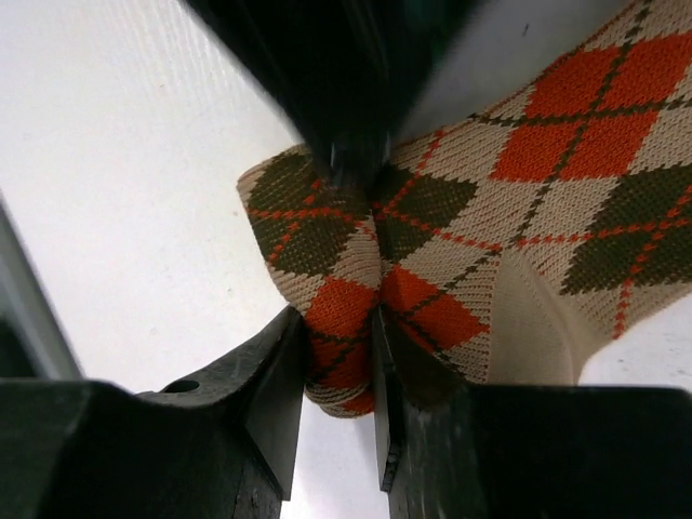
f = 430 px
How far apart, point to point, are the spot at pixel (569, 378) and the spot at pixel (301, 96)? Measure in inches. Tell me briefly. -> About 4.5in apart.
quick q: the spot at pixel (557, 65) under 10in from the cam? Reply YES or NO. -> YES
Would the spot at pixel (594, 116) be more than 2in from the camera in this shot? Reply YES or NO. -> YES
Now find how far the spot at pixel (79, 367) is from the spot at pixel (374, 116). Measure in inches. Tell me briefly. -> Around 7.6in, point to point.
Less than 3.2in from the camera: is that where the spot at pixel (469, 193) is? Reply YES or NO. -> NO
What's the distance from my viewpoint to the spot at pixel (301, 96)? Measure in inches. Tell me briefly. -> Around 3.7in.
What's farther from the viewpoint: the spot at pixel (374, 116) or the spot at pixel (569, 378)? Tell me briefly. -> The spot at pixel (569, 378) is further away.
